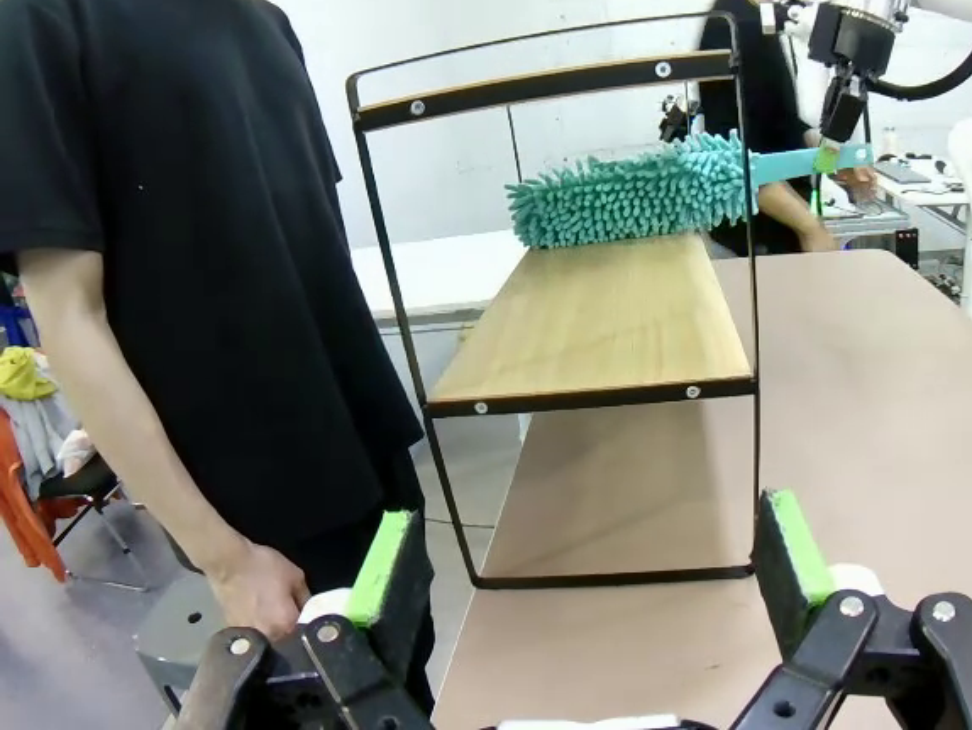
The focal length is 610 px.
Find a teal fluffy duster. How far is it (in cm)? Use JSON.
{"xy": [686, 187], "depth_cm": 64.5}
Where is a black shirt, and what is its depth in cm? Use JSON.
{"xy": [166, 149], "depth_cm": 37.6}
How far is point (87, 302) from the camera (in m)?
0.344
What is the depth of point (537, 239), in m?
0.715
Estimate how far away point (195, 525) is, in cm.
40.3
